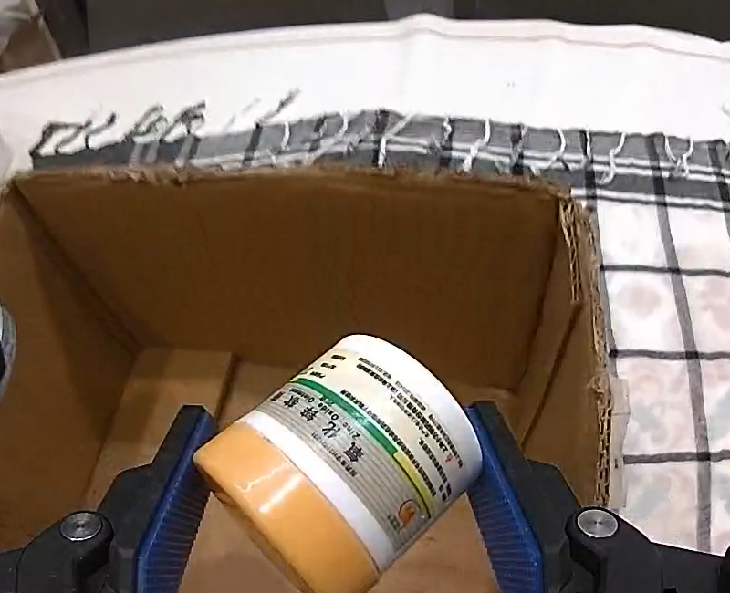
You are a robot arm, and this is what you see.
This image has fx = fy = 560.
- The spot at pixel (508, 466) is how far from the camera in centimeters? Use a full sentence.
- The camera is separated from the spot at pixel (508, 466) by 9.5cm.
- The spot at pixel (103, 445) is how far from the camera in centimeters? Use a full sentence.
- The camera is separated from the spot at pixel (103, 445) by 28.8cm.
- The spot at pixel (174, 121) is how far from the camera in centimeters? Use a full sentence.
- The camera is separated from the spot at pixel (174, 121) by 47.5cm.
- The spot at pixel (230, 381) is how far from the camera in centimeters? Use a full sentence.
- The camera is separated from the spot at pixel (230, 381) by 30.3cm.
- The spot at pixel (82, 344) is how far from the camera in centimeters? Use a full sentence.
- The camera is separated from the spot at pixel (82, 344) by 27.0cm.
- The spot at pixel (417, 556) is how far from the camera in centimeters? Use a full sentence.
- The camera is separated from the spot at pixel (417, 556) by 24.0cm.
